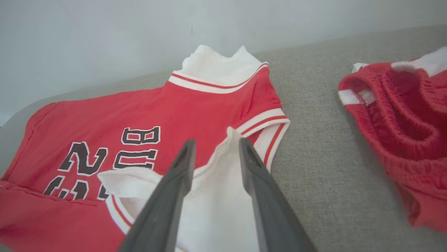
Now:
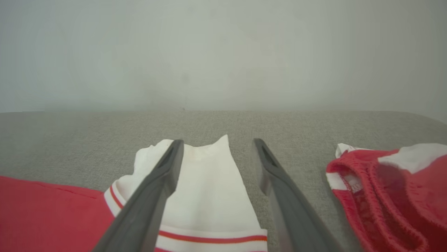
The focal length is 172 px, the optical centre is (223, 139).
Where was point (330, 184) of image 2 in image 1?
[343, 101]
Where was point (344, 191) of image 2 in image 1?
[356, 105]
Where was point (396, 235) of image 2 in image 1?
[407, 132]
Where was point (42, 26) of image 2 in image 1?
[48, 8]
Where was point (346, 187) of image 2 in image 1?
[359, 101]
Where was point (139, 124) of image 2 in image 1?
[156, 83]
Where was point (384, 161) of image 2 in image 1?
[398, 66]
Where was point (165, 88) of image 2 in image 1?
[173, 47]
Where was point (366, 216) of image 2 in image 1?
[378, 124]
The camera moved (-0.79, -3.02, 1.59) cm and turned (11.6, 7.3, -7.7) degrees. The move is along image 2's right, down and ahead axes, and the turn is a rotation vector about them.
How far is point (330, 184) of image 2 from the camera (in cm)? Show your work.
Match in image 1: (343, 101)
Lens distortion: small
Corrected for the turn = (343, 101) rotated by (-11.6, -7.3, 7.7) degrees = (313, 151)
Parallax in y = 151 − 184 = -33 px
Pixels from centre = 151 − 139 = 12 px
Depth = (focal length × move down − pixels from centre × move ahead) / parallax = (172 × (-3.02) − 12 × 1.59) / (-33) = (-519.44 − 19.08) / (-33) = -538.52 / (-33) = 16.3 cm
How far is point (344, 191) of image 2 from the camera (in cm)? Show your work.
Match in image 1: (356, 105)
Lens distortion: small
Corrected for the turn = (356, 105) rotated by (-11.6, -7.3, 7.7) degrees = (324, 157)
Parallax in y = 157 − 191 = -34 px
Pixels from centre = 157 − 139 = 18 px
Depth = (focal length × move down − pixels from centre × move ahead) / parallax = (172 × (-3.02) − 18 × 1.59) / (-34) = (-519.44 − 28.62) / (-34) = -548.06 / (-34) = 16.1 cm
